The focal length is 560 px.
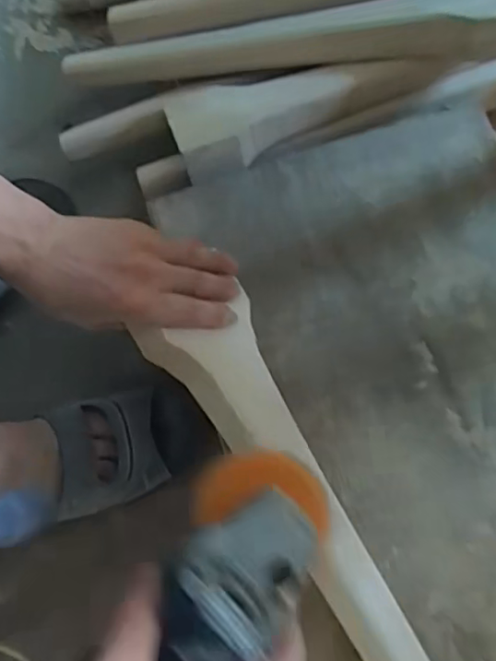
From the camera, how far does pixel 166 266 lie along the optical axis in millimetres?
392

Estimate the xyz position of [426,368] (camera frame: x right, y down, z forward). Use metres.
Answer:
(0.151, 0.030, 0.484)

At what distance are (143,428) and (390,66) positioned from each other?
1.400ft

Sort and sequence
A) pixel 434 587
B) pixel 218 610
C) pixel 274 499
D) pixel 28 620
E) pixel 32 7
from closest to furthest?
pixel 218 610, pixel 274 499, pixel 434 587, pixel 28 620, pixel 32 7

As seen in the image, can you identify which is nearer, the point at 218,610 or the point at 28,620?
the point at 218,610

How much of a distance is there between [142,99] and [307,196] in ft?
0.752

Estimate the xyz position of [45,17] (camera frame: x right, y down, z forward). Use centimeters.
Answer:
(-25.0, -38.9, 66.1)

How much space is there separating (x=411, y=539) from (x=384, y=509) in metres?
0.031

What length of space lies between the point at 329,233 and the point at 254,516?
0.258 meters

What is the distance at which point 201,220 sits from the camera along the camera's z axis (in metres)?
0.496

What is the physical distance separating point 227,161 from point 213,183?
26mm

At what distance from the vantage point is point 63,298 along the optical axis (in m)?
0.374

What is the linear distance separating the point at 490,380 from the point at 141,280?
307 millimetres

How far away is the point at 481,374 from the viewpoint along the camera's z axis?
19.08 inches

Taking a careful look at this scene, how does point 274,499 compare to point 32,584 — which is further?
point 32,584

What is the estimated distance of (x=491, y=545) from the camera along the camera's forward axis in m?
0.468

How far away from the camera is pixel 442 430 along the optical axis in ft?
1.574

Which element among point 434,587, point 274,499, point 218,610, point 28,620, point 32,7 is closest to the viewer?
point 218,610

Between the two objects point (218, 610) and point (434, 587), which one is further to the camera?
point (434, 587)

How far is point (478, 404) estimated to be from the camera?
482 millimetres

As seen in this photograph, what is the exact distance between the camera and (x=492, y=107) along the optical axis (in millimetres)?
565

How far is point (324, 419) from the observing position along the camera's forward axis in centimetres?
47.0

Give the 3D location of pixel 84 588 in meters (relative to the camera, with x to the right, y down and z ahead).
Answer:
(-0.163, 0.254, 0.578)
